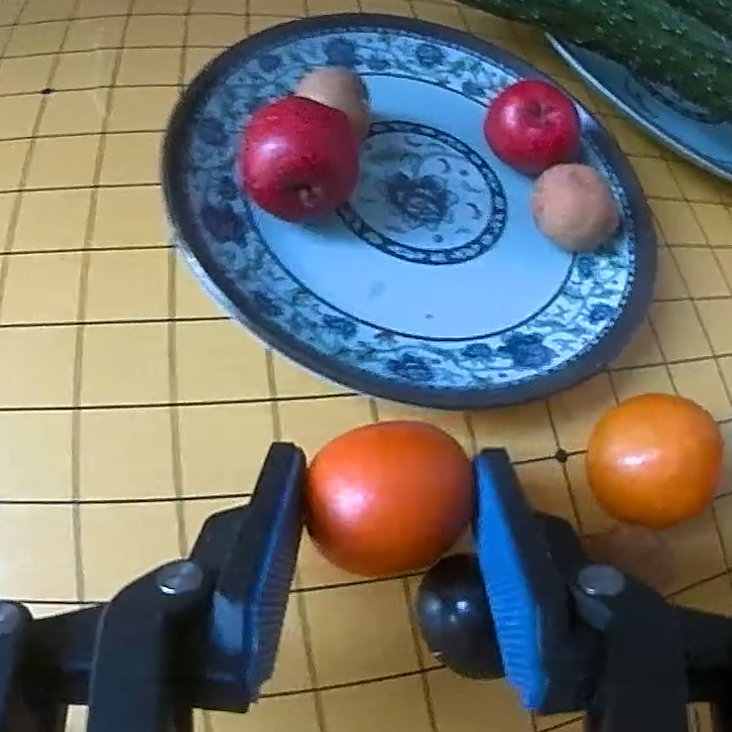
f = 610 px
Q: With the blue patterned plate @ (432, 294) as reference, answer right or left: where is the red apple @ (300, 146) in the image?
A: left
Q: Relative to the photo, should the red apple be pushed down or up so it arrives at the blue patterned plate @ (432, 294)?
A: down
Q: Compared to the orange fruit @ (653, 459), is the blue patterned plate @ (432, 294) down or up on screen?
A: up
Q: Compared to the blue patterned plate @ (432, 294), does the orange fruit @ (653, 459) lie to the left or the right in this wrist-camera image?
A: right
